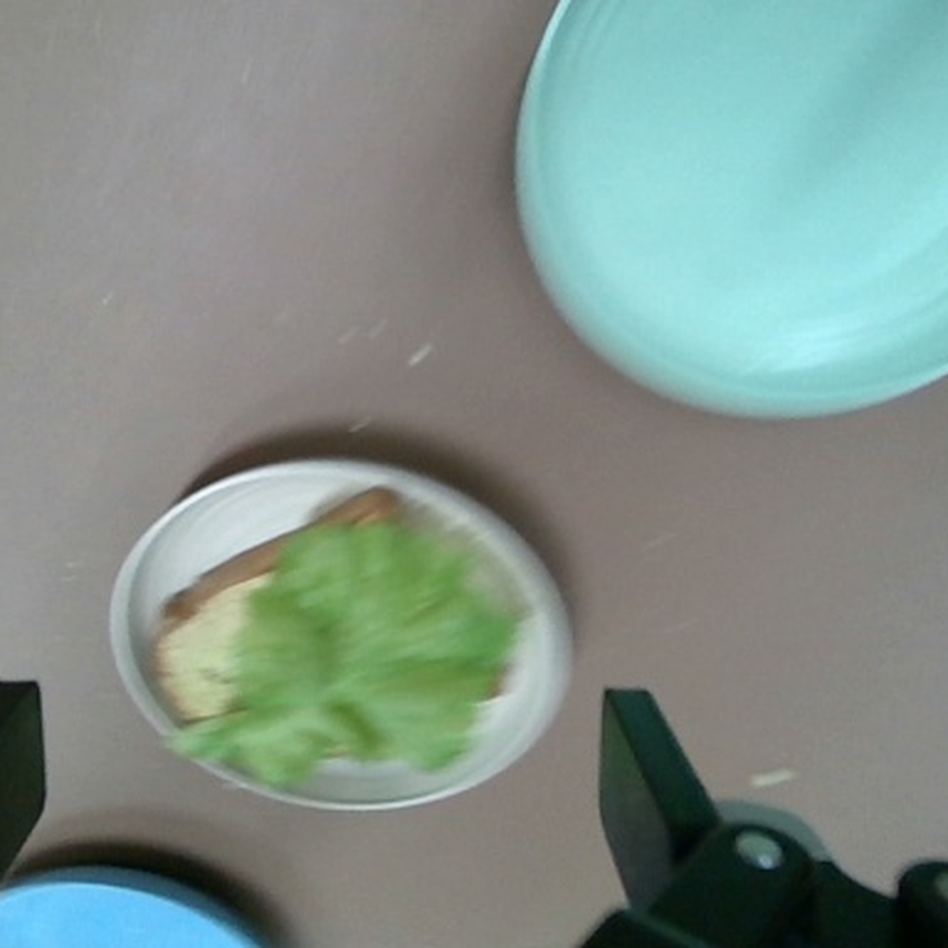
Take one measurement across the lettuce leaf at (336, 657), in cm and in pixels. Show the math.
Real size: about 11.9 cm
Edge pixels: (250, 614), (473, 726)
Size in the image = sqrt((473 - 250)^2 + (726 - 614)^2) = 250 px
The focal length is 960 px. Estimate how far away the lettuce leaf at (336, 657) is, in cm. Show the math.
Depth = focal length * real size / size in the image = 960 * 11.9 / 250 = 45.7 cm
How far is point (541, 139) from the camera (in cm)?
32.0
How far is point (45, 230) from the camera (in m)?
0.378
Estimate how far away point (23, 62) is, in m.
0.349
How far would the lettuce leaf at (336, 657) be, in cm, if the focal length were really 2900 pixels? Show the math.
Depth = focal length * real size / size in the image = 2900 * 11.9 / 250 = 138.0 cm
